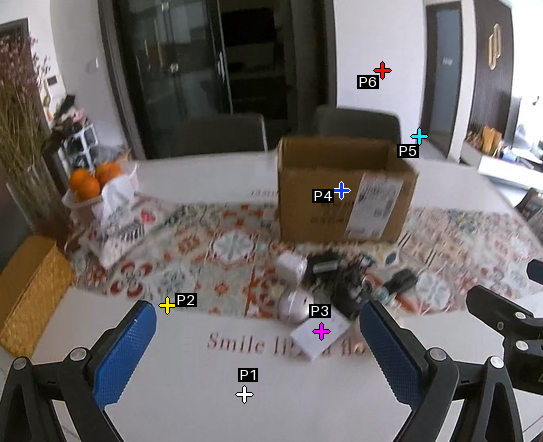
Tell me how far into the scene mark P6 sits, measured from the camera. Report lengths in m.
1.233 meters
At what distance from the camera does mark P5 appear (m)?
3.192 meters
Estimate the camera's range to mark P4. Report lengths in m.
0.383 meters
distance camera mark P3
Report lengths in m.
0.306 meters
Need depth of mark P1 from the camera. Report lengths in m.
0.256 meters
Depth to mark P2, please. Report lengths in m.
0.366 meters
